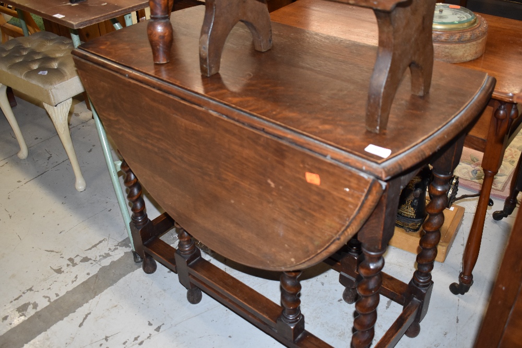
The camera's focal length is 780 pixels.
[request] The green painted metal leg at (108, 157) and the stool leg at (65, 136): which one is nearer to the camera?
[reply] The green painted metal leg, it seems.
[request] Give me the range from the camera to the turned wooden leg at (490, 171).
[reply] It's 2.20 m away.
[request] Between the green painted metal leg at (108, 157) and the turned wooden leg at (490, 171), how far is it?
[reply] ~1.14 m
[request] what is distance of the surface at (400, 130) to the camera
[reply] About 1.75 m from the camera.
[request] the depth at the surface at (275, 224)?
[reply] The depth is 1.88 m.
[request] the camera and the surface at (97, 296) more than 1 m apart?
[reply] yes
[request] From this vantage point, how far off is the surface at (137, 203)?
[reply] The camera is 2.45 m from the surface at (137, 203).
